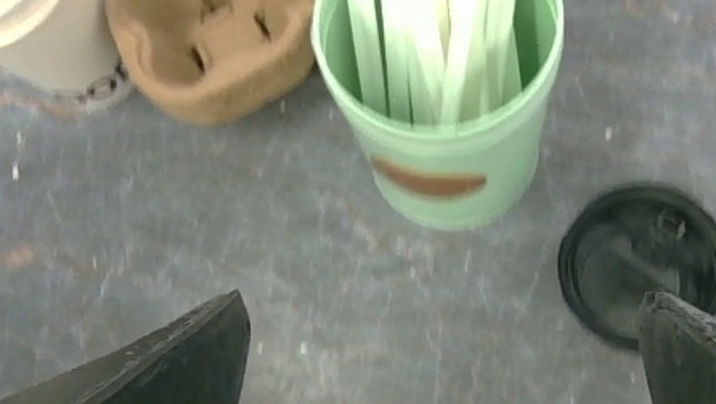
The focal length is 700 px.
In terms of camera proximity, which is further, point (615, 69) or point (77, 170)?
point (77, 170)

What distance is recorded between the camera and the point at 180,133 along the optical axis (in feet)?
1.537

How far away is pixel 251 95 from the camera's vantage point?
0.406 metres

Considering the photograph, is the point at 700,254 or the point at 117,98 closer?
the point at 700,254

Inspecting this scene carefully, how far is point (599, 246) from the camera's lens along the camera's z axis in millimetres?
382

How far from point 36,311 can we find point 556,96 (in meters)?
0.350

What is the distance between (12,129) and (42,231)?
0.250ft

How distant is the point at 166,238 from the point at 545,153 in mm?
242

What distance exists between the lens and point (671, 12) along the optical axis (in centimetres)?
43.4

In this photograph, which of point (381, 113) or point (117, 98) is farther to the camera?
point (117, 98)

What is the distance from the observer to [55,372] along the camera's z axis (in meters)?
0.439

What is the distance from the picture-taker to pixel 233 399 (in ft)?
0.470

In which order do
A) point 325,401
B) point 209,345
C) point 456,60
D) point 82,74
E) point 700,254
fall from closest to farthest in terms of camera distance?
point 209,345
point 456,60
point 700,254
point 325,401
point 82,74

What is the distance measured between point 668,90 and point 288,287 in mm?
267

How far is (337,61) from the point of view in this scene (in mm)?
323

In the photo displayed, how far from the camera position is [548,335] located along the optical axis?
1.288 ft

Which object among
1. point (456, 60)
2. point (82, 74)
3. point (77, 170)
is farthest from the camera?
point (77, 170)

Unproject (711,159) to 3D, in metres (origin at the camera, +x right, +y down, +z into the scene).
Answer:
(0.218, -0.027, 0.403)

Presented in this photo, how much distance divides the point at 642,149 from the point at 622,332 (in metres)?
0.118

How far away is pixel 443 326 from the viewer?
1.328 ft

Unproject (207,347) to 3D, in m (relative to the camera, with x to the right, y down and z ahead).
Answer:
(-0.026, 0.026, 0.126)

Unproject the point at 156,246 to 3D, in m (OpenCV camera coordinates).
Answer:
(-0.123, 0.028, 0.450)

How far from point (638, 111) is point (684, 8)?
0.079m
